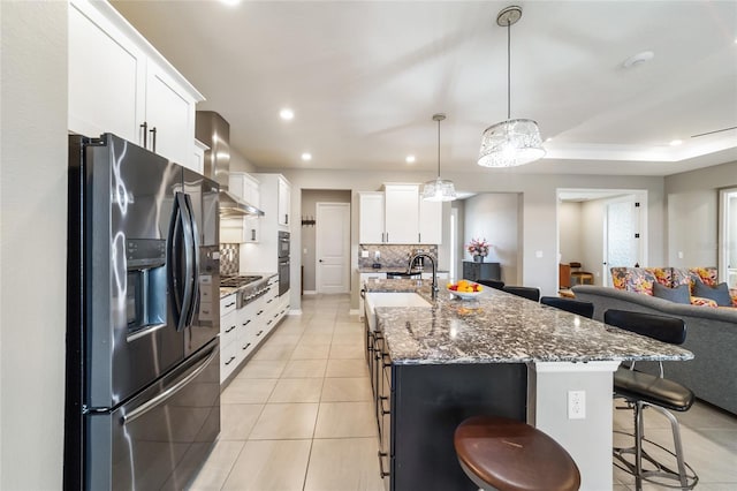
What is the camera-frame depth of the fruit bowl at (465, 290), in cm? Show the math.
Opposite edges: (447, 289), (483, 289)
Real size across the line of sight ~ 26.9 cm
Apparent size = 483 - 447 = 36 px
Focal length ~ 290 px
Distance = focal length * real size / apparent size = 290 * 26.9 / 36 = 216.7 cm
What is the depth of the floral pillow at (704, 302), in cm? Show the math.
Opposite edges: (690, 300), (717, 304)
Real size across the line of sight ~ 31.2 cm
Apparent size = sqrt((717 - 690)**2 + (304 - 300)**2) = 27 px
Distance = focal length * real size / apparent size = 290 * 31.2 / 27 = 335.1 cm
